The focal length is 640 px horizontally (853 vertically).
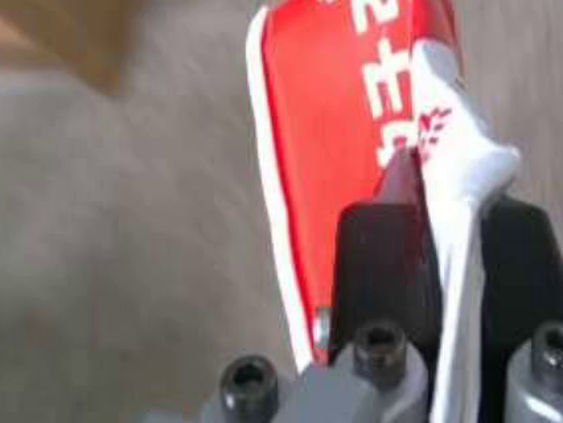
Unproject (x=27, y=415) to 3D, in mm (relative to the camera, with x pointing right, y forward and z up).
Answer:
(-192, 525, -117)

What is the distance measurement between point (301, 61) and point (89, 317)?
0.39 meters

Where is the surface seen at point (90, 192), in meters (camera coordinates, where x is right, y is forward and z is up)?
(-0.155, 0.557, 0.013)

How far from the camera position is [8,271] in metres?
0.56

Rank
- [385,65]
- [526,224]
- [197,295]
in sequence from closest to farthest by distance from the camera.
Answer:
[526,224], [385,65], [197,295]

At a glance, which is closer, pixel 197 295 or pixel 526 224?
pixel 526 224

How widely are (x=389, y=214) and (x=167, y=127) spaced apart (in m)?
0.45

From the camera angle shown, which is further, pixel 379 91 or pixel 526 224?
pixel 379 91

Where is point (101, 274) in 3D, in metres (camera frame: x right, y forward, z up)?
(-0.139, 0.532, -0.037)

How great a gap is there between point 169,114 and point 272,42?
1.243ft

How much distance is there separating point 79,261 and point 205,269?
0.12 metres

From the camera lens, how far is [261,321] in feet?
1.51

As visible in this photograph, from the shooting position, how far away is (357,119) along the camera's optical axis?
16.4 cm

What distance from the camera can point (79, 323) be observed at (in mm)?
528

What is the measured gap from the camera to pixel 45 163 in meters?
0.58

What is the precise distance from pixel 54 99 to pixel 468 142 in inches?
20.68

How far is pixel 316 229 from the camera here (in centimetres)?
17.2

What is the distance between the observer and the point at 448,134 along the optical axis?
0.407 feet

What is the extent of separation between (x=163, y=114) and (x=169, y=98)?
11 millimetres

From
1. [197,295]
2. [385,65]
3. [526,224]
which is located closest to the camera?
[526,224]

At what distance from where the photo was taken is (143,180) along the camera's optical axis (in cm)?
54.0

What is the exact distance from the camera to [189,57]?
557 mm
